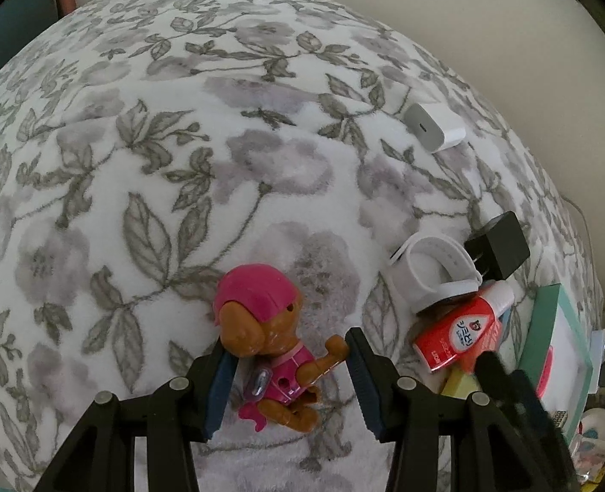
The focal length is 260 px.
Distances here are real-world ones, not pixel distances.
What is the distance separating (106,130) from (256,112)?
0.364 ft

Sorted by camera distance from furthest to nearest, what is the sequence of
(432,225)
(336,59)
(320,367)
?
(336,59)
(432,225)
(320,367)

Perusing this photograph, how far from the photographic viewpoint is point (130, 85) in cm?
15.0

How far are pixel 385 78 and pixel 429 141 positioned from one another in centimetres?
8.5

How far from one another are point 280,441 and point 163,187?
0.15 metres

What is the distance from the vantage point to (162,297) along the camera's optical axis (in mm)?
118

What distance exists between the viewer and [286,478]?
102 millimetres

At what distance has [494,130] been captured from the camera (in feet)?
0.79

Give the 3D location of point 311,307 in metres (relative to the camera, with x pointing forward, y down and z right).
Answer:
(0.134, 0.032, 0.005)

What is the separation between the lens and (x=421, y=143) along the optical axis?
0.19m

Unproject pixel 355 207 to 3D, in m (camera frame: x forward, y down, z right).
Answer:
(0.157, -0.024, 0.032)

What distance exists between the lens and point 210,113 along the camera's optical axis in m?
0.15

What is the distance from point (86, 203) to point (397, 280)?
19.4cm

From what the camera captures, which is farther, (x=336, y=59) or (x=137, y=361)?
(x=336, y=59)

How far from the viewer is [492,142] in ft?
0.75

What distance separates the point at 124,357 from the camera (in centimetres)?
10.4

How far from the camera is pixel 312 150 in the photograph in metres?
0.16

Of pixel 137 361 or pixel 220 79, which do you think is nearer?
pixel 137 361

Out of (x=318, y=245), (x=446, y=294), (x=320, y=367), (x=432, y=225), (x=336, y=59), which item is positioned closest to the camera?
(x=320, y=367)

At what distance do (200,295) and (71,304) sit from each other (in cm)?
8.1

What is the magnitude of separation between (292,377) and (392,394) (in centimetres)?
4.1

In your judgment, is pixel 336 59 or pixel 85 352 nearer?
pixel 85 352

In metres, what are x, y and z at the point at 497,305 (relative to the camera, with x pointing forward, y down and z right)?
(0.122, 0.033, 0.118)
